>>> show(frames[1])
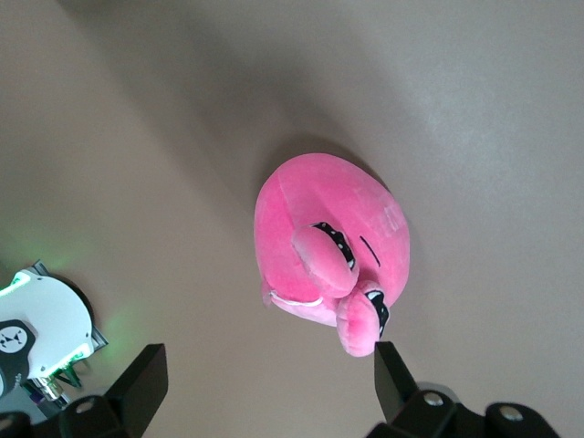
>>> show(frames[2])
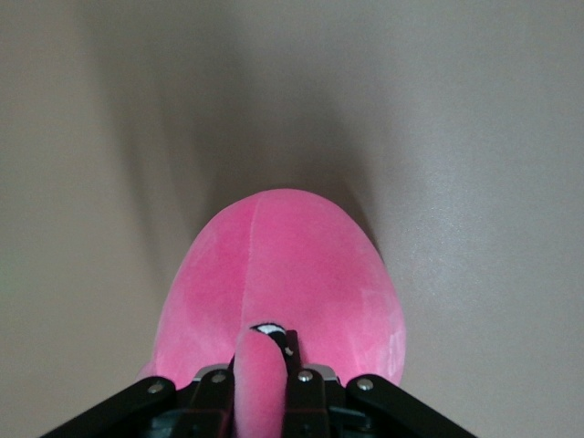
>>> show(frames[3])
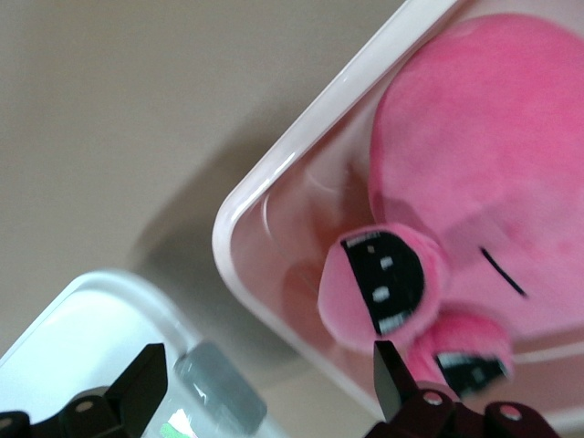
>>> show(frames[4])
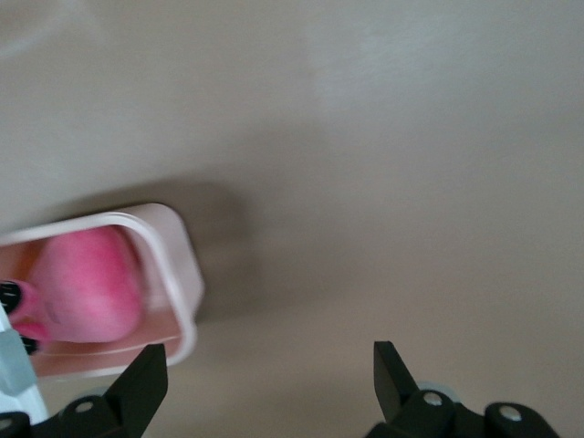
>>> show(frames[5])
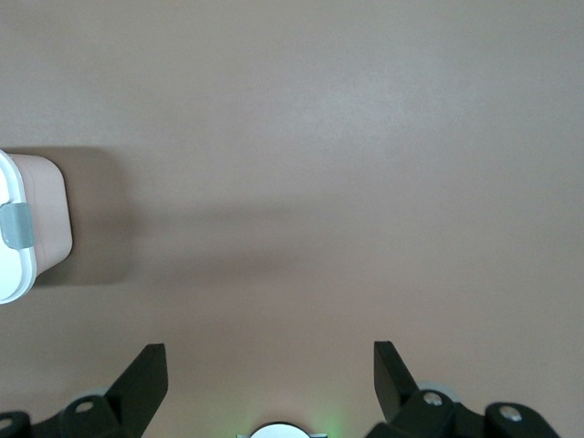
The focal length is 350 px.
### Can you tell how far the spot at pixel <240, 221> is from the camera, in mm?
634

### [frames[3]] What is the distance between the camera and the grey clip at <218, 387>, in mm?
277

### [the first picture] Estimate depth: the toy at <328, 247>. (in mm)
251

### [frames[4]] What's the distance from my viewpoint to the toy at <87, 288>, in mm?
486

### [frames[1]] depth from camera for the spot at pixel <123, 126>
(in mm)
465

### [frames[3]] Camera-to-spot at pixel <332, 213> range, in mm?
328

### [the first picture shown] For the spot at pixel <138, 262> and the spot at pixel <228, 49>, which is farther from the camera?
spot at pixel <138, 262>

